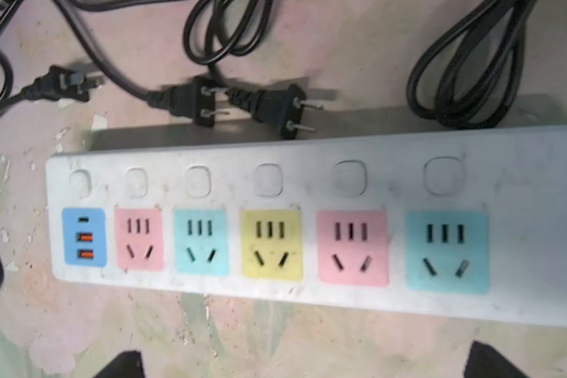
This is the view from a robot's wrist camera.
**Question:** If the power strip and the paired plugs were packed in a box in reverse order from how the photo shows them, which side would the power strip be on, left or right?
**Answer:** left

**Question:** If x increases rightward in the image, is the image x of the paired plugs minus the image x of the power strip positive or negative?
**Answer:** negative

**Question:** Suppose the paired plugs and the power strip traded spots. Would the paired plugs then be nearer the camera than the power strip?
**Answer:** yes

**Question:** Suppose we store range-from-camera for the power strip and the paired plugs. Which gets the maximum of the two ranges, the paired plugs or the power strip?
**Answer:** the paired plugs

